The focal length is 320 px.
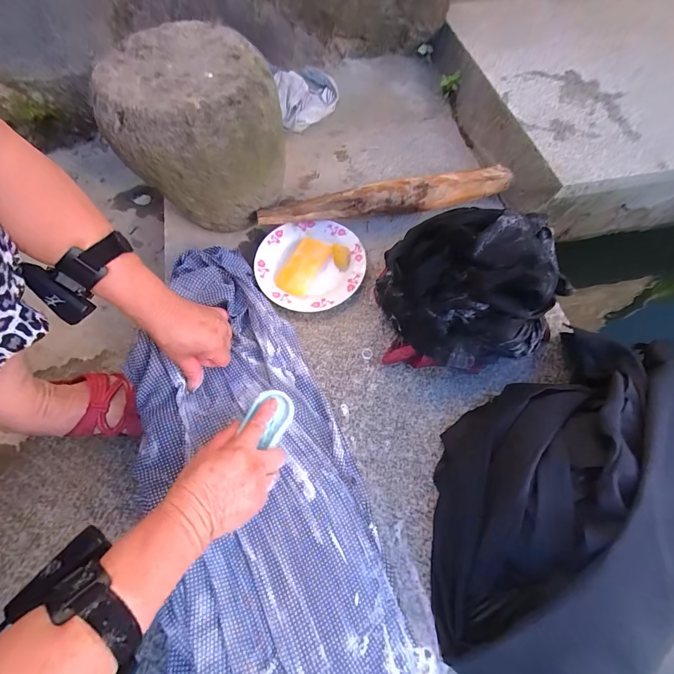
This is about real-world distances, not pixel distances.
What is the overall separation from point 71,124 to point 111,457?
29.19 inches

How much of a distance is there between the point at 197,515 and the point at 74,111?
891 mm

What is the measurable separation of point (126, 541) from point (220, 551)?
0.401ft

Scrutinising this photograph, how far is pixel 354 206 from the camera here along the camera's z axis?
0.518 metres

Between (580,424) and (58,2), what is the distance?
1.059 meters

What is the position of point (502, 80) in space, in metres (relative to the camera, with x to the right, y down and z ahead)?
(0.327, -0.506, 0.630)

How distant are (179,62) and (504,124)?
547 millimetres

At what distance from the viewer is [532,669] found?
10.98 inches

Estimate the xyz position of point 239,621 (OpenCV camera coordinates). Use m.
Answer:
(-0.104, 0.301, 0.338)

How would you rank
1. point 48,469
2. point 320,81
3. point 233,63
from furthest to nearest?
point 320,81 → point 48,469 → point 233,63

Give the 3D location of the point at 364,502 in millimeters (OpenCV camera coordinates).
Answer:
(34, 200, 386)

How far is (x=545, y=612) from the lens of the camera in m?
0.277

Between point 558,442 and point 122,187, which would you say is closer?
point 558,442

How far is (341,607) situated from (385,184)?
571 mm

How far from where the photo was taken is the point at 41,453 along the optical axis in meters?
0.483

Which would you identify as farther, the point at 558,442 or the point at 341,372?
the point at 341,372

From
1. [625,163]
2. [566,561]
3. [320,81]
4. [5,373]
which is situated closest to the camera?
[566,561]

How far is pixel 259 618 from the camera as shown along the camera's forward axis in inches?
13.39

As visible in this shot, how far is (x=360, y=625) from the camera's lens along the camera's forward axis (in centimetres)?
34.0

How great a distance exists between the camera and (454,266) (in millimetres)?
368

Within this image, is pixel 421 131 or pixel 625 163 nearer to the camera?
pixel 625 163

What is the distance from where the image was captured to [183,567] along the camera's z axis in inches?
11.07

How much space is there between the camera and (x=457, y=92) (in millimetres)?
671
